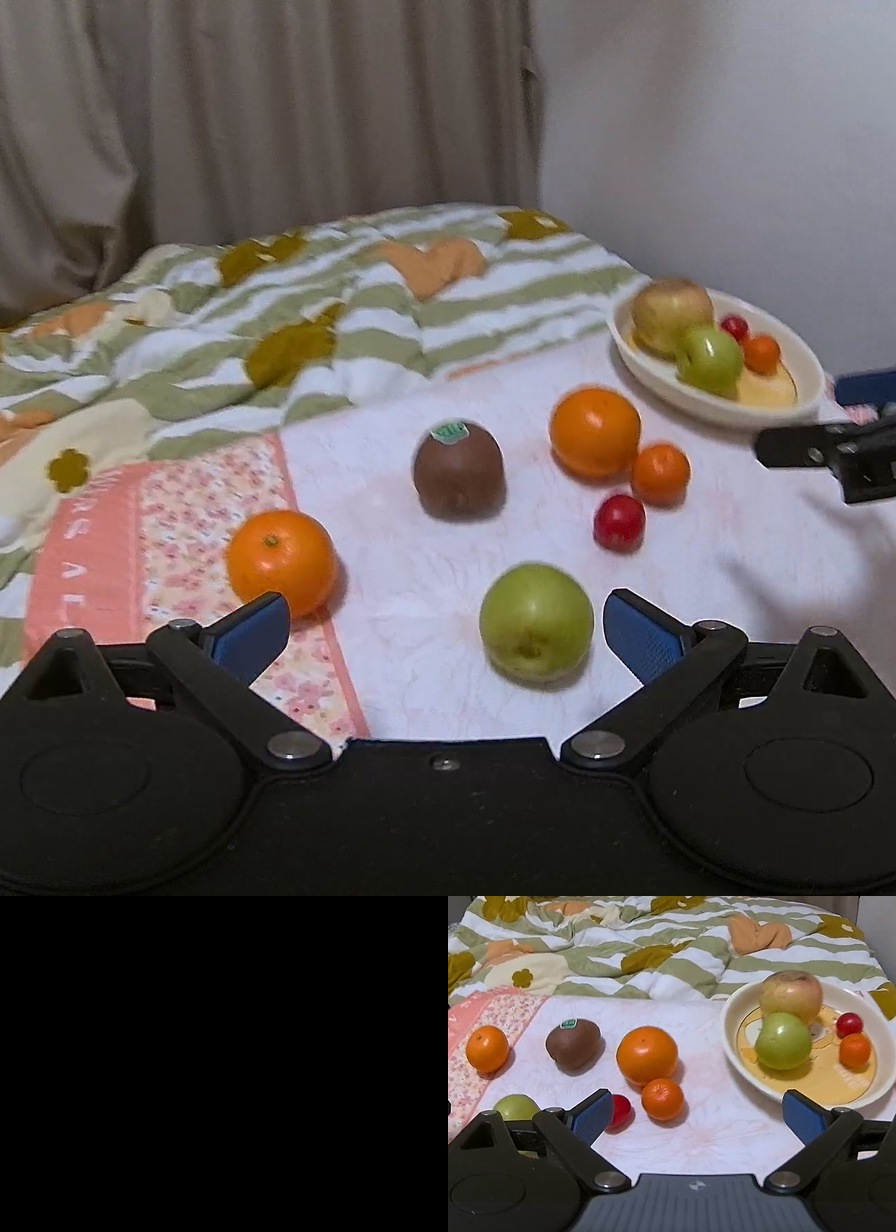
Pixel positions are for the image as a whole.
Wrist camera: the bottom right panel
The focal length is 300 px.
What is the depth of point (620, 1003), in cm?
38.7
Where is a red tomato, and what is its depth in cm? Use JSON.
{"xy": [849, 1025], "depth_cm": 30.7}
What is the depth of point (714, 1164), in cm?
22.4
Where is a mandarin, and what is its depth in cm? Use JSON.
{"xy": [855, 1050], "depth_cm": 27.4}
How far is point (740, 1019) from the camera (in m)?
0.340
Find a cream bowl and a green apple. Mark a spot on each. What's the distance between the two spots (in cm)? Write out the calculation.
Cream bowl: pixel (888, 1056), depth: about 27.2 cm
Green apple: pixel (783, 1040), depth: about 26.3 cm
Gap in the image plane: about 13.0 cm
Depth gap = 27.2 - 26.3 = 0.9 cm
Straight-line distance = sqrt(gap in the image plane^2 + depth gap^2) = sqrt(13.0^2 + 0.9^2) = 13.0 cm
